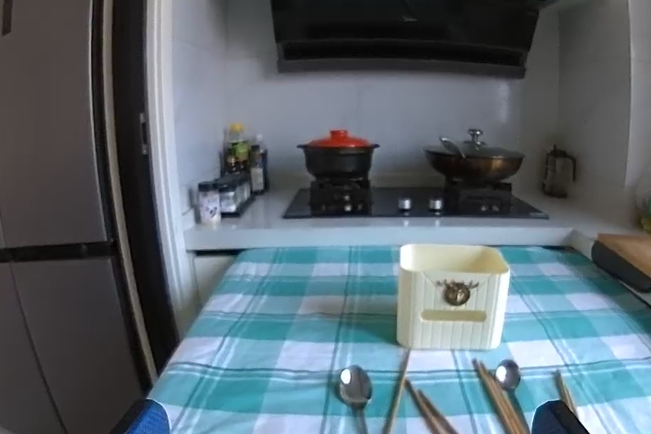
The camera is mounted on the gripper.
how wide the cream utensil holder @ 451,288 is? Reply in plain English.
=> The cream utensil holder @ 451,288 measures 15.8 centimetres across.
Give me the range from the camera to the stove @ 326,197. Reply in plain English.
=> The camera is separated from the stove @ 326,197 by 127.0 centimetres.
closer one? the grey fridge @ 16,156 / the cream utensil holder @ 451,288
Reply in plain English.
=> Of the grey fridge @ 16,156 and the cream utensil holder @ 451,288, the lower depth value goes to the cream utensil holder.
